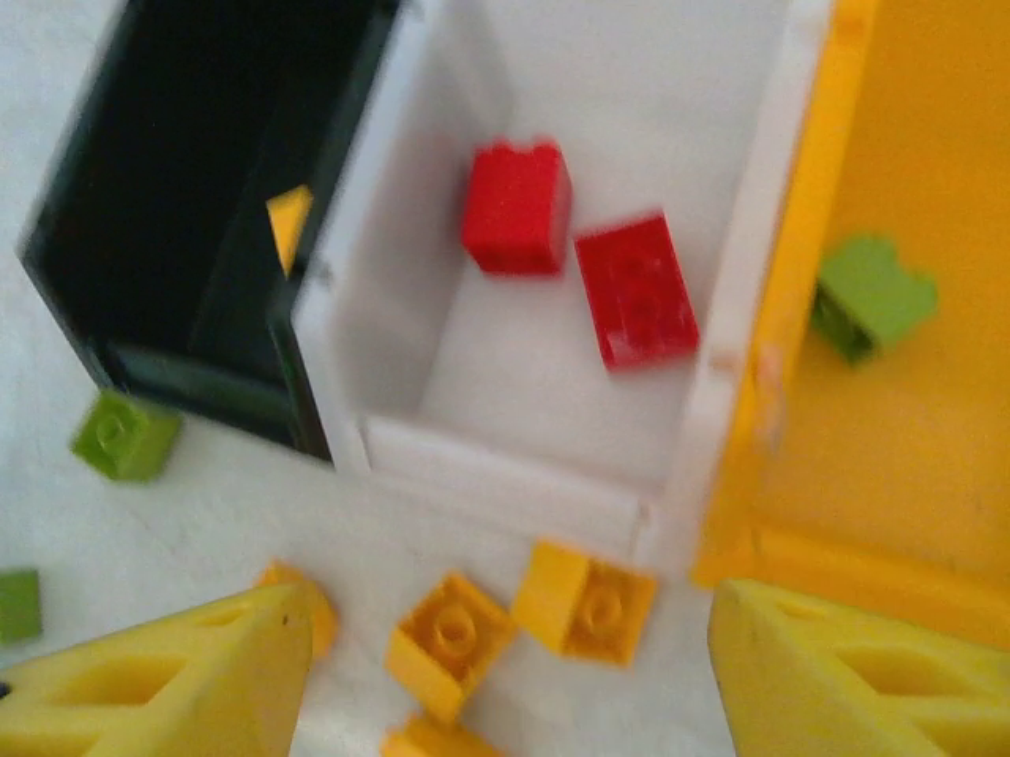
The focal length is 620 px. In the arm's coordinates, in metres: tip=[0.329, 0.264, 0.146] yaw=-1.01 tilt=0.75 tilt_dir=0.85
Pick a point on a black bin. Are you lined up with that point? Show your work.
Black bin: pixel (226, 103)
Spot straight below the gripper: (592, 575)
Error right in the image ≈ -0.151 m
Error up in the image ≈ 0.198 m
Image right, in the arm's axes = (cos(yaw), sin(yaw)) = (cos(-1.01), sin(-1.01)) = (0.532, -0.847)
Image up, in the arm's axes = (-sin(yaw), cos(yaw)) = (0.847, 0.532)
Move = error right × image right + error up × image up = -0.151 × (0.532, -0.847) + 0.198 × (0.847, 0.532) = (0.087, 0.233) m
Goal = tip + move = (0.329, 0.264) + (0.087, 0.233) = (0.416, 0.497) m
Distance to move = √(0.087² + 0.233²) = 0.249 m
Lined up (within 0.02 m)? 0.249 ≥ 0.02, so no
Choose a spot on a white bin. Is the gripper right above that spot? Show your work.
White bin: pixel (464, 387)
Spot straight below the gripper: (592, 575)
Error right in the image ≈ -0.050 m
Error up in the image ≈ 0.069 m
Image right, in the arm's axes = (cos(yaw), sin(yaw)) = (cos(-1.01), sin(-1.01)) = (0.532, -0.847)
Image up, in the arm's axes = (-sin(yaw), cos(yaw)) = (0.847, 0.532)
Move = error right × image right + error up × image up = -0.050 × (0.532, -0.847) + 0.069 × (0.847, 0.532) = (0.032, 0.079) m
Goal = tip + move = (0.329, 0.264) + (0.032, 0.079) = (0.361, 0.343) m
Distance to move = √(0.032² + 0.079²) = 0.085 m
Lined up (within 0.02 m)? 0.085 ≥ 0.02, so no
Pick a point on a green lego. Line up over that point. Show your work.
Green lego: pixel (123, 440)
Spot straight below the gripper: (592, 575)
Error right in the image ≈ -0.196 m
Error up in the image ≈ 0.052 m
Image right, in the arm's axes = (cos(yaw), sin(yaw)) = (cos(-1.01), sin(-1.01)) = (0.532, -0.847)
Image up, in the arm's axes = (-sin(yaw), cos(yaw)) = (0.847, 0.532)
Move = error right × image right + error up × image up = -0.196 × (0.532, -0.847) + 0.052 × (0.847, 0.532) = (-0.060, 0.194) m
Goal = tip + move = (0.329, 0.264) + (-0.060, 0.194) = (0.269, 0.458) m
Distance to move = √((-0.060)² + 0.194²) = 0.203 m
Lined up before moving (within 0.02 m)? 0.203 ≥ 0.02, so no
